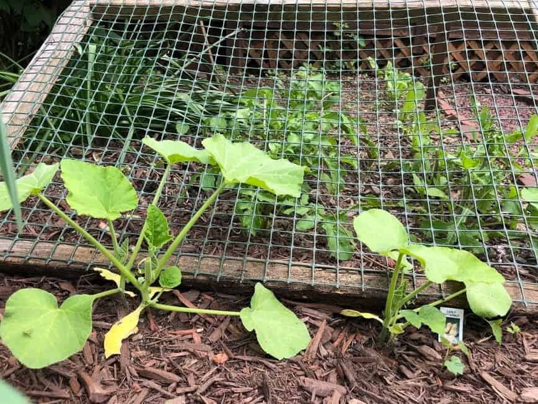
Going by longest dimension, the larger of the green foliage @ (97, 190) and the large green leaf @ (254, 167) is the large green leaf.
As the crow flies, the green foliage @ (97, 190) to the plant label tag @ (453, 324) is 707mm.
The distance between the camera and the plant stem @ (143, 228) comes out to 1175mm.
